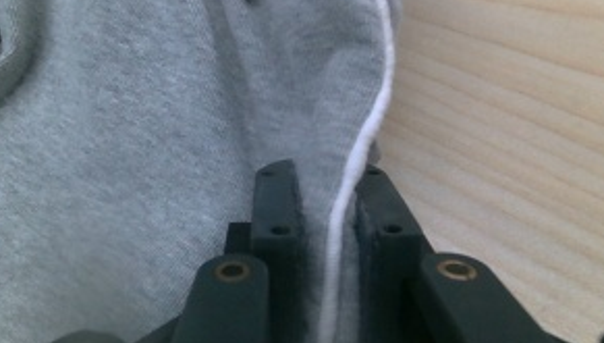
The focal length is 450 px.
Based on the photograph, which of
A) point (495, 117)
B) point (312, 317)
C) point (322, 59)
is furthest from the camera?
point (495, 117)

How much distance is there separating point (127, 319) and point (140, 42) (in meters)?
0.068

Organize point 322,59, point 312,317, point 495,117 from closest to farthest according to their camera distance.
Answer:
point 312,317
point 322,59
point 495,117

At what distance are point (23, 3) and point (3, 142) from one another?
0.144 feet

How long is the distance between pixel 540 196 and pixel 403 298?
0.058 meters

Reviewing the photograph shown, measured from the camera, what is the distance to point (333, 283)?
8.1 cm

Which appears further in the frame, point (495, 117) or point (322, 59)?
point (495, 117)

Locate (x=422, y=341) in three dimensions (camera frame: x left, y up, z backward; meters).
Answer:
(-0.018, -0.026, -0.069)

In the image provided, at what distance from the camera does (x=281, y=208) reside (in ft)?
0.265

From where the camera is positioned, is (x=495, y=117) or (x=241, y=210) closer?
(x=241, y=210)

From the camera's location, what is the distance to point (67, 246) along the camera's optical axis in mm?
96

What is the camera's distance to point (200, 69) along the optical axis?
4.32 inches

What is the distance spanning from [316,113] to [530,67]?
0.069 m

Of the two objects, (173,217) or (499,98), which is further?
(499,98)

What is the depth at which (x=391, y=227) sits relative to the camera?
0.245ft

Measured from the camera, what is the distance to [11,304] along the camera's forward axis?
3.64 inches

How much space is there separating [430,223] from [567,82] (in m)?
0.055

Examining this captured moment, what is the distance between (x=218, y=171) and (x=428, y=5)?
8.8cm

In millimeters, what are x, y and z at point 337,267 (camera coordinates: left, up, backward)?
(-6, -17, -82)

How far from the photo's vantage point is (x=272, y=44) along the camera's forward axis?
0.113m

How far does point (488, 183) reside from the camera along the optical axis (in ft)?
0.377

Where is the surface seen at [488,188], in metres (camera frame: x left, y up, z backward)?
(-0.046, -0.004, -0.114)

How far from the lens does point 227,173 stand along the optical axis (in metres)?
0.099
